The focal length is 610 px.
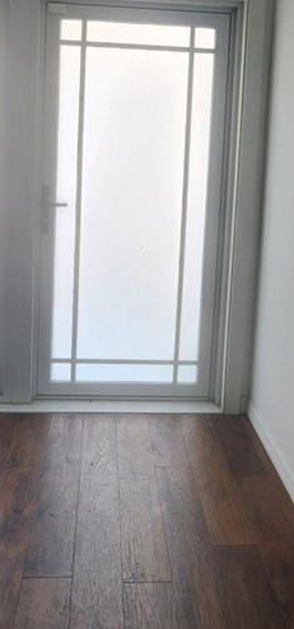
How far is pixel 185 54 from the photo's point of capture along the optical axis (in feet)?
9.68

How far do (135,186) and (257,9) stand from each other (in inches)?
42.3

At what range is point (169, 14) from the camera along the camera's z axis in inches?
114

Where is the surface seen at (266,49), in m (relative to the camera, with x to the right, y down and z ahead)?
(0.60, -1.32, 2.83)

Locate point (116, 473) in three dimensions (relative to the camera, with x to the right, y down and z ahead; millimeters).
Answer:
(-126, 643, 2784)

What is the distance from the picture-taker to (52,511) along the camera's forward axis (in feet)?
8.25

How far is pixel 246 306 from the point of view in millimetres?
3194

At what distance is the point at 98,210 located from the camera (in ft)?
10.4

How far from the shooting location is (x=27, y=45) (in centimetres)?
282

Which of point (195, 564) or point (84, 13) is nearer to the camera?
point (195, 564)

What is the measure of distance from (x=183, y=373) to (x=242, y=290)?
61 centimetres

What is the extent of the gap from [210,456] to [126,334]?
2.63ft

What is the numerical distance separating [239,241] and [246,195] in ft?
0.78

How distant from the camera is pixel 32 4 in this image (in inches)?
109

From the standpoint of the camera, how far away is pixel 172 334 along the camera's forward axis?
341 cm

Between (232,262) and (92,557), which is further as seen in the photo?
(232,262)

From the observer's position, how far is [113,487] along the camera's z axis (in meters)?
2.68

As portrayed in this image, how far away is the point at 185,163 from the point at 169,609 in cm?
198

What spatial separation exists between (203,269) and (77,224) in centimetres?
72

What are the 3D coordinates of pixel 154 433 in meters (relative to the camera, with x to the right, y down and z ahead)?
(0.04, 0.55, 3.15)
